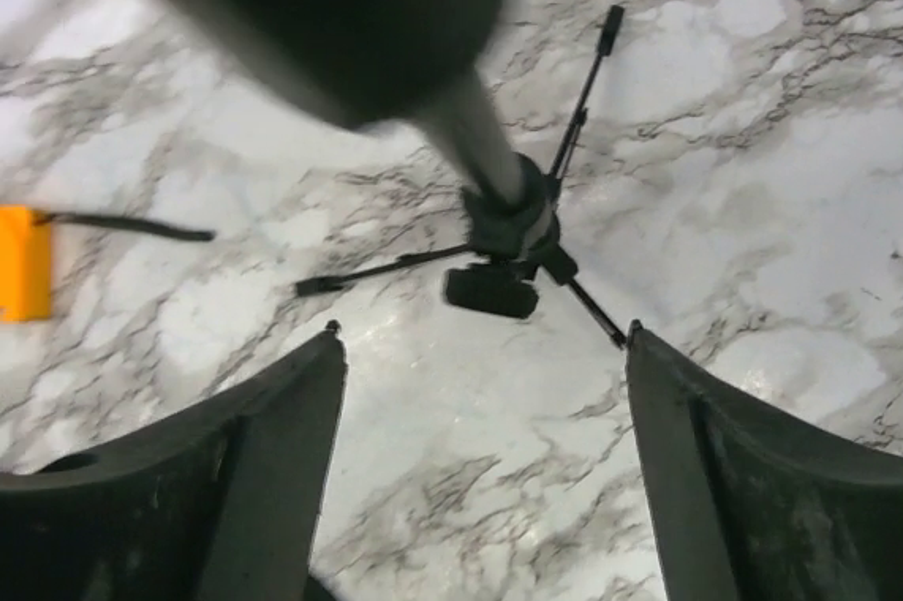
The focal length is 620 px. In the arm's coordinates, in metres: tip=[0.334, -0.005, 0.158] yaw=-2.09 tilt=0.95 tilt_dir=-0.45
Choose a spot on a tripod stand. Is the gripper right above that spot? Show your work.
Tripod stand: pixel (508, 296)
Going straight down, the gripper lands at: (527, 329)
Error right in the image ~ -0.002 m
Error up in the image ~ 0.013 m
Image right, in the arm's axes = (cos(yaw), sin(yaw)) = (cos(-2.09), sin(-2.09)) = (-0.496, -0.868)
Image up, in the arm's axes = (-sin(yaw), cos(yaw)) = (0.868, -0.496)
Move = error right * image right + error up * image up = -0.002 * (-0.496, -0.868) + 0.013 * (0.868, -0.496) = (0.012, -0.005) m
New position = tip + move = (0.334, -0.005) + (0.012, -0.005) = (0.346, -0.010) m
Distance to move = sqrt(0.012**2 + (-0.005)**2) = 0.013 m
Lined up (within 0.02 m)? 0.013 < 0.02, so yes
